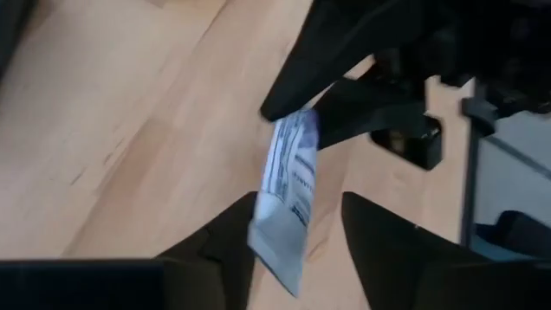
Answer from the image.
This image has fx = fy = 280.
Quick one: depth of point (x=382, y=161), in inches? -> It's 11.7 inches away.
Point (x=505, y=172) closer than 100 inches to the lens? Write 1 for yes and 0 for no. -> 1
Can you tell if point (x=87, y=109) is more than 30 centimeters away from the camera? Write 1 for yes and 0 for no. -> 0
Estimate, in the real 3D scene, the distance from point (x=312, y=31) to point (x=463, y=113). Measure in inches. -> ~12.4 inches
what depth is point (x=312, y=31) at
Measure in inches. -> It's about 5.4 inches away.
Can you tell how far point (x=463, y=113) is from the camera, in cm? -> Looks like 35.8 centimeters.
